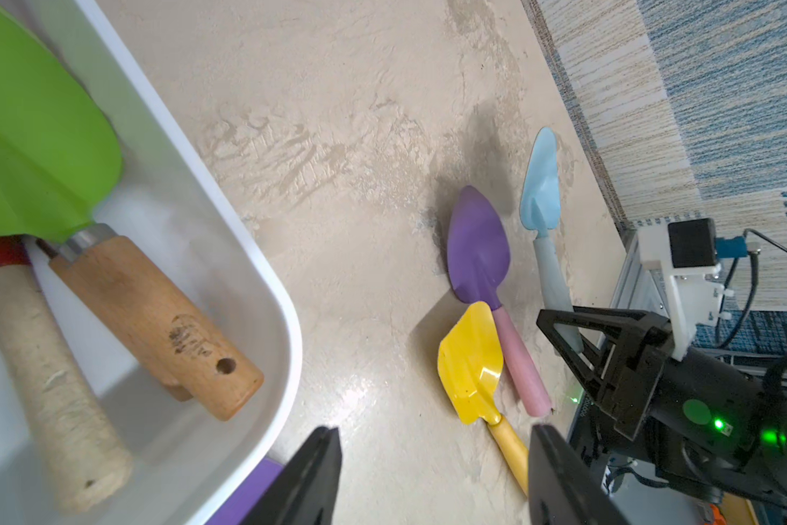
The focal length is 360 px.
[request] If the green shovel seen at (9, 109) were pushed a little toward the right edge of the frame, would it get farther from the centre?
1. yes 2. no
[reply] 2
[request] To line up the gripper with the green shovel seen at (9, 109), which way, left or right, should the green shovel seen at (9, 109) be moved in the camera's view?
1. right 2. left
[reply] 1
